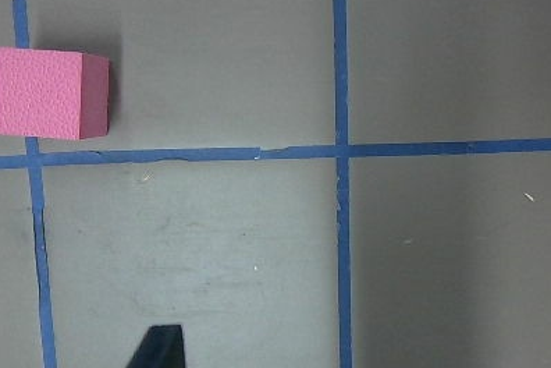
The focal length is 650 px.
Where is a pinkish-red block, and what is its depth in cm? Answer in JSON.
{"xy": [48, 92], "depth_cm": 44.1}
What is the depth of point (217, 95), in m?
0.50
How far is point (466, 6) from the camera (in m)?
0.50
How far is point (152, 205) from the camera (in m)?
0.51
